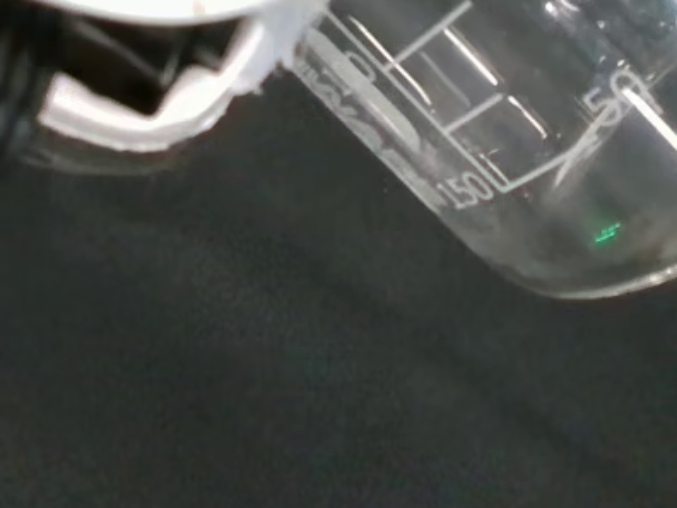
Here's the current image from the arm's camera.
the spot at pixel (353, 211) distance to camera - 11.0 in.
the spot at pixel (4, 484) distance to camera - 9.5 in.
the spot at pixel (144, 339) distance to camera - 10.0 in.
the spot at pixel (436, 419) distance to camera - 11.2 in.
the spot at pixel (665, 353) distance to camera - 12.5 in.
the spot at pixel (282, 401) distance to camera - 10.6 in.
